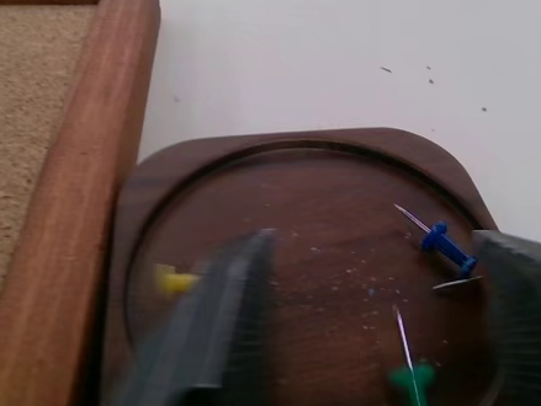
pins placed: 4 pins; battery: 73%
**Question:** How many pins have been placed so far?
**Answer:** 4 pins have been placed so far.

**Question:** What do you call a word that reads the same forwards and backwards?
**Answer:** A palindrome

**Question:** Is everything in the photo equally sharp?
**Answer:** No, the dark gripper fingers are much blurrier than the blue pin.

**Question:** How far is the tray located at (301, 172) away from the spot at pixel (505, 263)? Answer in a sentence.
**Answer:** The real-world distance between the tray located at (301, 172) and the spot at pixel (505, 263) is approximately 0.057 m.

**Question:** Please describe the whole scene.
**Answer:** A dark brown square coaster or tray with rounded corners and a circular groove sits on a white surface, with colourful push pins on it. Part of a wood-framed cork board runs along the left side. Blurry dark gripper fingers reach in from the lower part and the right edge of the view.

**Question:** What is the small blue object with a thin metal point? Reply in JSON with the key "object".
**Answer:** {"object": "push pin"}

